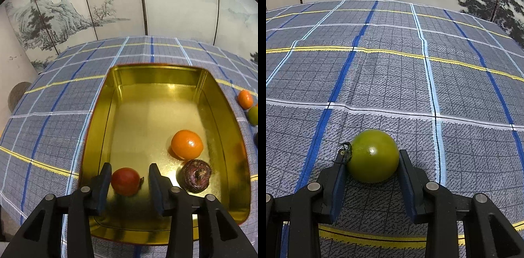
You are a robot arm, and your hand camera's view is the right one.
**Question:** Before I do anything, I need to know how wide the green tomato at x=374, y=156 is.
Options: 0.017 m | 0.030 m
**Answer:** 0.030 m

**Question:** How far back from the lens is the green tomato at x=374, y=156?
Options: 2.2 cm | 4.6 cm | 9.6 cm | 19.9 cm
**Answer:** 9.6 cm

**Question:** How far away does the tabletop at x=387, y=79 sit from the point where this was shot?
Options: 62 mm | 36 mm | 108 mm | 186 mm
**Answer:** 186 mm

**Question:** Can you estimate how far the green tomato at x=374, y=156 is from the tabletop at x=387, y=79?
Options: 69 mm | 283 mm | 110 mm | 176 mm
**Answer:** 110 mm

